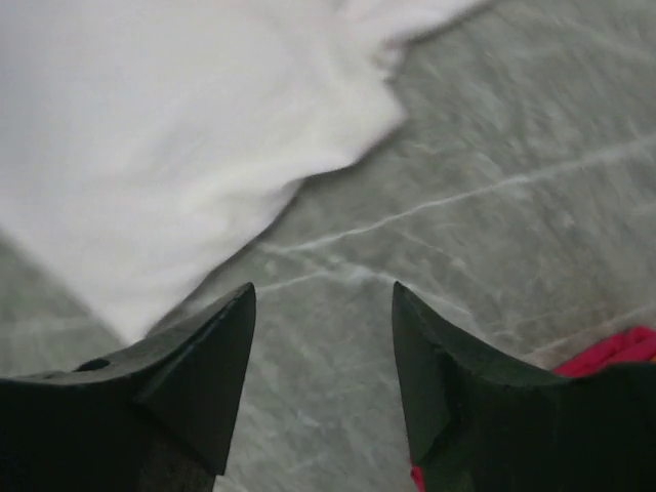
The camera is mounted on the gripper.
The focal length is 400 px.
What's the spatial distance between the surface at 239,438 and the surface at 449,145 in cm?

The segment joining the surface at 239,438 and the surface at 449,145 has a length of 23.3 cm.

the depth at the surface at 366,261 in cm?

The surface at 366,261 lies at roughly 25.8 cm from the camera.

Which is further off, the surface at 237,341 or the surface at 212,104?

Between the surface at 237,341 and the surface at 212,104, the one lying at greater depth is the surface at 212,104.

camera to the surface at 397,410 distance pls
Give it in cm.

The distance from the camera to the surface at 397,410 is 27.1 cm.

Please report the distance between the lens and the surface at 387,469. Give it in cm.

The camera sees the surface at 387,469 at a depth of 27.5 cm.

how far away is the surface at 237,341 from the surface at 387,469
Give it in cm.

The distance from the surface at 387,469 to the surface at 237,341 is 20.6 cm.

